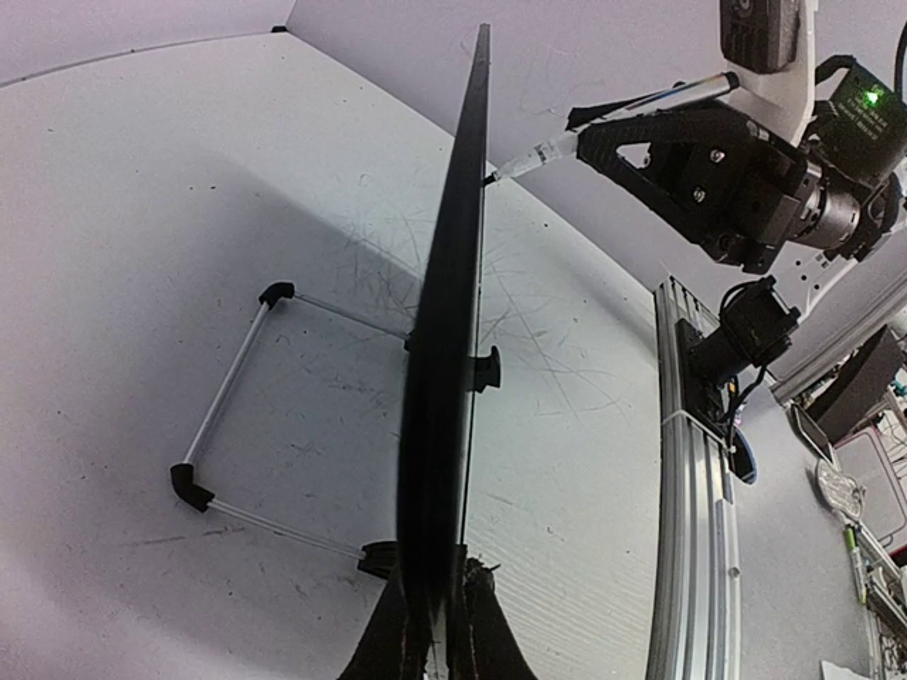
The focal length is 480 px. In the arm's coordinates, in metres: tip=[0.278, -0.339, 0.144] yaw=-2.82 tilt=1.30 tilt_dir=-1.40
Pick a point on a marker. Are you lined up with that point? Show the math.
Marker: at (559, 148)
Spot straight below the gripper: (289, 647)
Gap right in the picture ~ 0.031 m
Gap up in the picture ~ 0.163 m
Picture right, in the arm's axes = (cos(yaw), sin(yaw)) = (cos(-2.82), sin(-2.82)) = (-0.949, -0.316)
Picture up, in the arm's axes = (-sin(yaw), cos(yaw)) = (0.316, -0.949)
Move = gap right * picture right + gap up * picture up = 0.031 * (-0.949, -0.316) + 0.163 * (0.316, -0.949) = (0.022, -0.164) m
Target = tip + move = (0.278, -0.339) + (0.022, -0.164) = (0.300, -0.503) m
Length of the move = sqrt(0.022**2 + (-0.164)**2) = 0.165 m
Lined up (within 0.02 m)? 0.165 >= 0.02, so no
